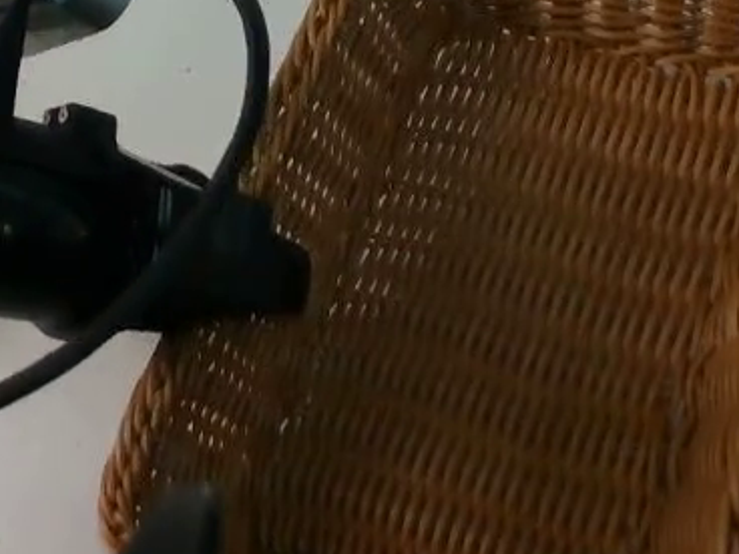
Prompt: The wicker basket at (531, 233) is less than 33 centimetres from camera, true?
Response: Nope

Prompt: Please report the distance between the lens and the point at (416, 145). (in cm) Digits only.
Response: 52.6

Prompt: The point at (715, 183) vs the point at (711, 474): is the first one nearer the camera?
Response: Nope

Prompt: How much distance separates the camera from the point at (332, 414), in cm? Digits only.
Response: 46.7

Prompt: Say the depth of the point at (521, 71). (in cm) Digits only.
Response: 54.2

